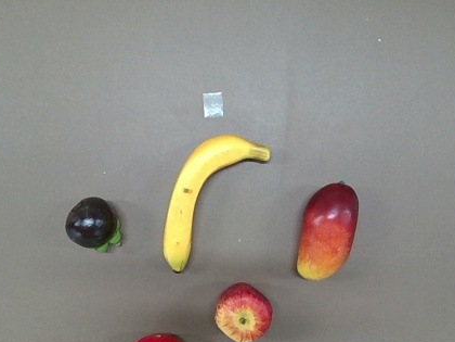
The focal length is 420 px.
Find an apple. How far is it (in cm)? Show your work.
Pixel: (244, 309)
Edge pixels: (222, 293), (263, 334)
Size in the image = sqrt((263 - 222)^2 + (334 - 293)^2) = 58 px
Physical size: about 6.8 cm
Depth = focal length * physical size / size in the image = 420 * 6.8 / 58 = 49.2 cm
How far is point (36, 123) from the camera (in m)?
0.535
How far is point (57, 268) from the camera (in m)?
0.563
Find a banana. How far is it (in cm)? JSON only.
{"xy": [219, 152], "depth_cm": 49.7}
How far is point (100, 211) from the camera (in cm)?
49.7
